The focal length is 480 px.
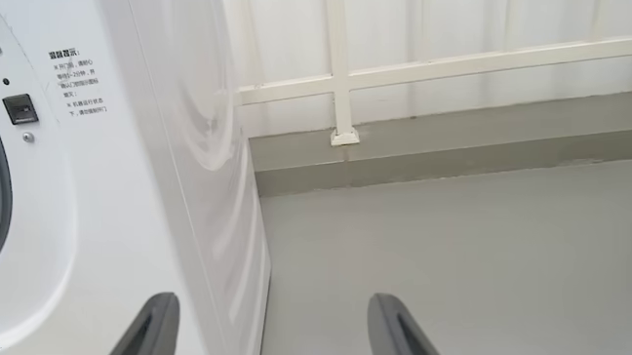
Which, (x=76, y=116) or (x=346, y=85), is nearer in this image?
(x=76, y=116)

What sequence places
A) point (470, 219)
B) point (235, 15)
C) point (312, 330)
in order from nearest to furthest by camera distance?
point (312, 330) < point (470, 219) < point (235, 15)

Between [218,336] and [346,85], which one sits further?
[346,85]

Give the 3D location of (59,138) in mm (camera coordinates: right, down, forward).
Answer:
(-200, -31, 358)

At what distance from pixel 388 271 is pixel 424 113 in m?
0.611

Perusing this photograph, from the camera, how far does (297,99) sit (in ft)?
4.227

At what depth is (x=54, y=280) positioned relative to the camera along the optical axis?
0.429 m

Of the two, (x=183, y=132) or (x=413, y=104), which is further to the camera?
(x=413, y=104)

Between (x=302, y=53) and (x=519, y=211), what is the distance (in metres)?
0.613

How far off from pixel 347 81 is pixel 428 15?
23.6cm

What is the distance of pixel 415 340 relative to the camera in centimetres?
9.0

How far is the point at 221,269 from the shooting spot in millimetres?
546

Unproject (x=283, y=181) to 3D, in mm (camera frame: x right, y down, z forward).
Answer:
(-81, 11, 1191)

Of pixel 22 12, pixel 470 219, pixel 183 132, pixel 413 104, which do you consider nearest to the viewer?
pixel 22 12

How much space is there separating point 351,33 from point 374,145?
278mm

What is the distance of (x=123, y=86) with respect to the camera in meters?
0.345

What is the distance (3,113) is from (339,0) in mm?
884

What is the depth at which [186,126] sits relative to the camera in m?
0.471

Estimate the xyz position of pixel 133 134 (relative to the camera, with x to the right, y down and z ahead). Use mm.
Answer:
(-140, -34, 359)

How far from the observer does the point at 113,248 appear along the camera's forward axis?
40.3 centimetres

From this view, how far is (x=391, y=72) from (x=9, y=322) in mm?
977

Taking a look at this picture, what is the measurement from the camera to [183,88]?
1.546 feet

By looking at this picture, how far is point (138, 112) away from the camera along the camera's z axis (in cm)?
36.1
